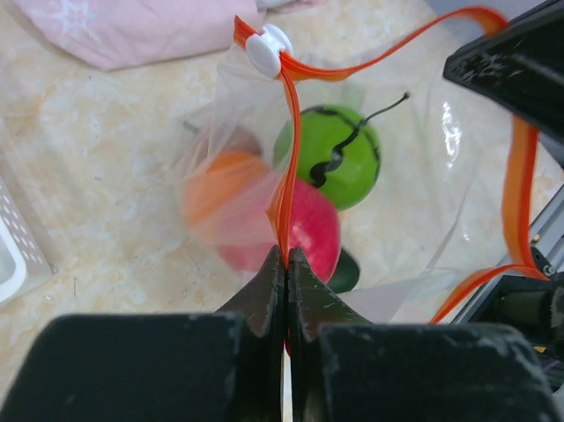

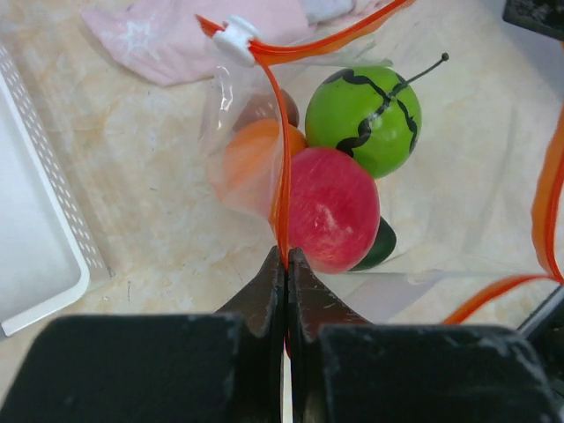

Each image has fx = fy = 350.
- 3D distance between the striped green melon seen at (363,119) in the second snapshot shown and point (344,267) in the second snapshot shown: 3.7 inches
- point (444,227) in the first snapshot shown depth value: 16.9 inches
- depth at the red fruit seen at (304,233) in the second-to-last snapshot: 7.7 inches
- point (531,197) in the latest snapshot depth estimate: 17.0 inches
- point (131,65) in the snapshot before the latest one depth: 14.2 inches
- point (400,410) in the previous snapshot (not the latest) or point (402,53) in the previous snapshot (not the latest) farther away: Point (402,53) in the previous snapshot (not the latest)
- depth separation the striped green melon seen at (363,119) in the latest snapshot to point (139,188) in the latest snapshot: 5.5 inches
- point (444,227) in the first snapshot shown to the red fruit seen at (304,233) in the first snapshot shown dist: 11.8 inches
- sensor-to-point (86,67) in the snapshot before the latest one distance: 13.9 inches
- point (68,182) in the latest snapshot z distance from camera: 13.5 inches
